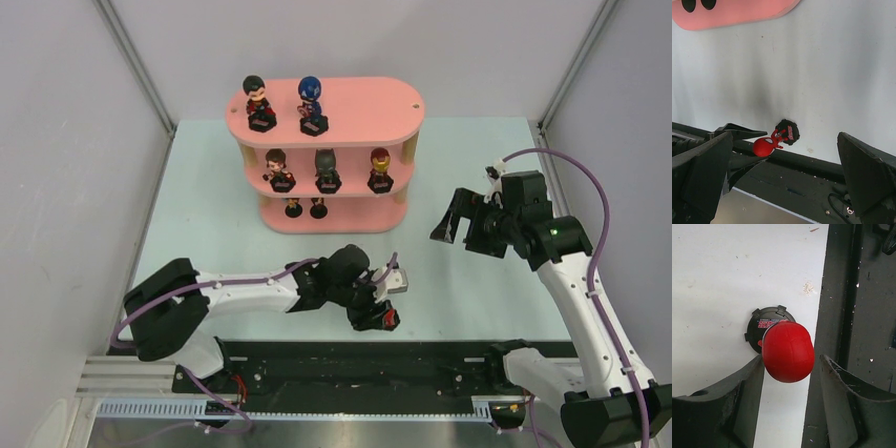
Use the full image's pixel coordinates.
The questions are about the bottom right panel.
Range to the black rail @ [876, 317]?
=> 218 mm
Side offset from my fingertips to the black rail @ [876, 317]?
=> 101 mm right
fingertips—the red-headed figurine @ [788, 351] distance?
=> 43 mm
